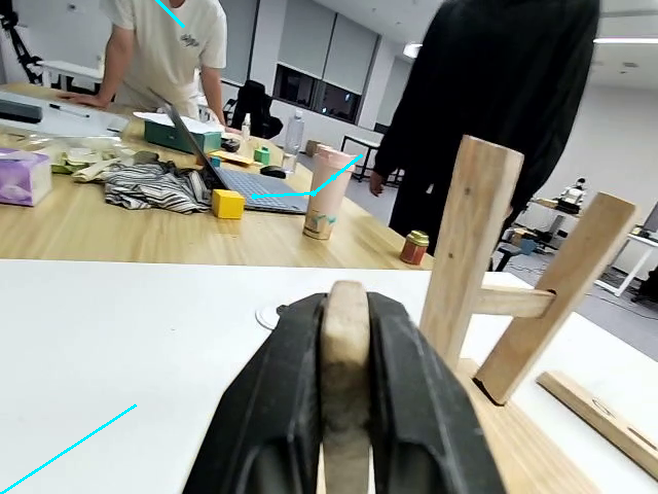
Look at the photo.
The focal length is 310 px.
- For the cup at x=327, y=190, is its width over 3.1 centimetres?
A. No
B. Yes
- B
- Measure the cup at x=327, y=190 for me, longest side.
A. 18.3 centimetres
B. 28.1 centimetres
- A
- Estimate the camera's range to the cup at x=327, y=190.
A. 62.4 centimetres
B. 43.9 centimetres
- A
